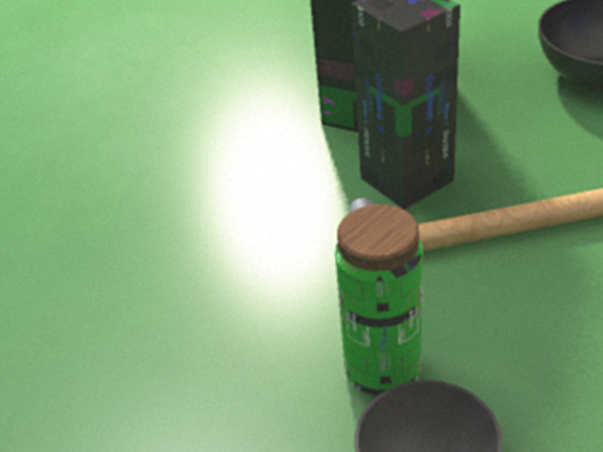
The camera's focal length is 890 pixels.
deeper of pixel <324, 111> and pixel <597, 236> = pixel <324, 111>
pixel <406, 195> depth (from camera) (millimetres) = 854
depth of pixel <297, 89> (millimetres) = 1041
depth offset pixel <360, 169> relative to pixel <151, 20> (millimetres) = -292
